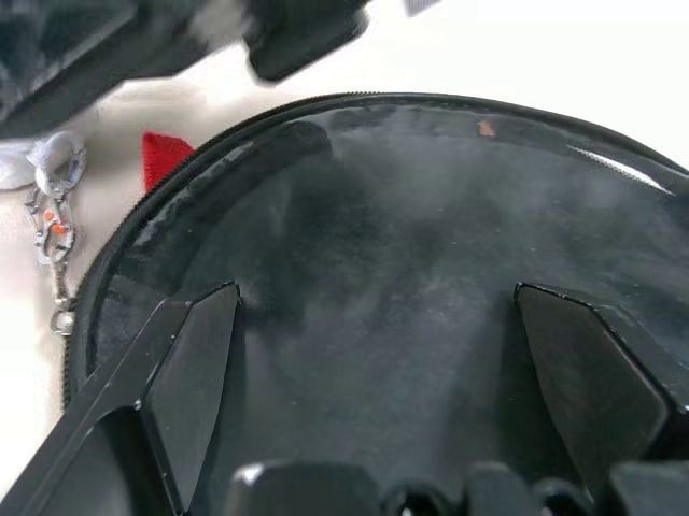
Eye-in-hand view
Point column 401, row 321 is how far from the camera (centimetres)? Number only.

10.7

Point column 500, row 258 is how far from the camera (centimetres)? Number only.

11.8

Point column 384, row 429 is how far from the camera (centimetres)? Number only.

9.1

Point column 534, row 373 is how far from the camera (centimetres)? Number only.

9.7

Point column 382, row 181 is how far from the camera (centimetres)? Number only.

13.3

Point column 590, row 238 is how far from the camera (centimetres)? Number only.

12.2

